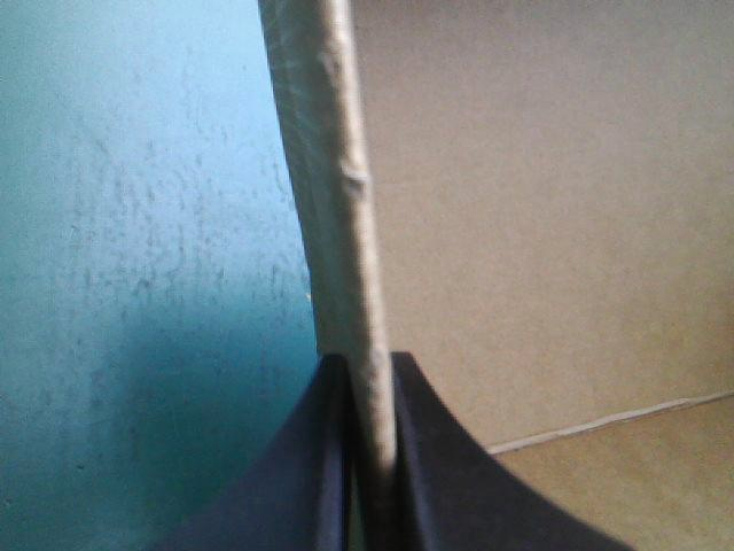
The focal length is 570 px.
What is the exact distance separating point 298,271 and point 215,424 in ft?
0.33

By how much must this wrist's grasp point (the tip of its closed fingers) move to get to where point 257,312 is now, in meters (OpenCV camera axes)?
(-0.063, 0.007, 0.211)

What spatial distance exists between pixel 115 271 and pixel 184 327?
4.6 centimetres

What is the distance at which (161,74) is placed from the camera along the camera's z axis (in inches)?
13.81

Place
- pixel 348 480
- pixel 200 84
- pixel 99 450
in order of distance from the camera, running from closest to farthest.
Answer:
pixel 348 480 → pixel 99 450 → pixel 200 84

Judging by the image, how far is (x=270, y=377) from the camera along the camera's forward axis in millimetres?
323

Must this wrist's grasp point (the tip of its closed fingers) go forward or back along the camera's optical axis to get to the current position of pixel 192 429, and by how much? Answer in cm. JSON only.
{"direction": "forward", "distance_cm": 17.6}

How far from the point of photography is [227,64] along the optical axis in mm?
375

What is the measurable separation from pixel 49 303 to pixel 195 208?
91 mm

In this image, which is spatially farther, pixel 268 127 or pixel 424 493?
pixel 268 127

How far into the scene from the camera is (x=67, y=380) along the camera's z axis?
0.910 feet

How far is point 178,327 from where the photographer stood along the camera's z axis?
308mm

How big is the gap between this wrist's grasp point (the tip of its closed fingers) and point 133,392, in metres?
0.21

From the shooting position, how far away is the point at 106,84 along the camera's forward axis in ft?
1.09

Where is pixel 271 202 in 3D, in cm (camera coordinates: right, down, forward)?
(-5.8, -2.8, 35.8)

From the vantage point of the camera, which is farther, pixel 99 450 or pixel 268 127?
pixel 268 127

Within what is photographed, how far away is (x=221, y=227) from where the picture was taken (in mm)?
337

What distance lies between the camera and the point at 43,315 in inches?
11.07

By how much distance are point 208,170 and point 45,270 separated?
0.344ft

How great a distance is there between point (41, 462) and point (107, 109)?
0.621 ft

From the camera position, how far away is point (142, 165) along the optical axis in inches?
12.88

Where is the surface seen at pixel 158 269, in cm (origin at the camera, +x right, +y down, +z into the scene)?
(-11.2, 1.2, 31.3)

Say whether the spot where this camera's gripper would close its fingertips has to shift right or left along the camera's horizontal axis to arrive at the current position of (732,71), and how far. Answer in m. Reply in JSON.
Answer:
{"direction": "right", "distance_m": 0.123}

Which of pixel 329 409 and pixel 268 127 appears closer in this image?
pixel 329 409

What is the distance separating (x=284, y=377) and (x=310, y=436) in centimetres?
24.9

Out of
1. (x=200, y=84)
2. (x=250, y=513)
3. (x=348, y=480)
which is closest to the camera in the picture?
(x=250, y=513)

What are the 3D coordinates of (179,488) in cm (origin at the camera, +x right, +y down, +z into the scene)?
(-9.1, 12.0, 28.5)
